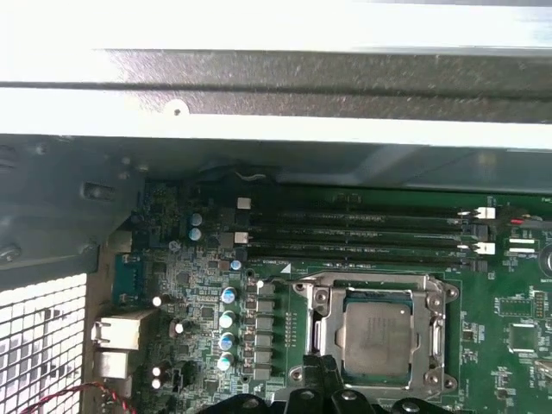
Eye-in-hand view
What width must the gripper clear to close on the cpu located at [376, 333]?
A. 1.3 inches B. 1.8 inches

B. 1.8 inches

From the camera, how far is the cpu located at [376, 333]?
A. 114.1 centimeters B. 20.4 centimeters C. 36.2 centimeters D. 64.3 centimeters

B. 20.4 centimeters

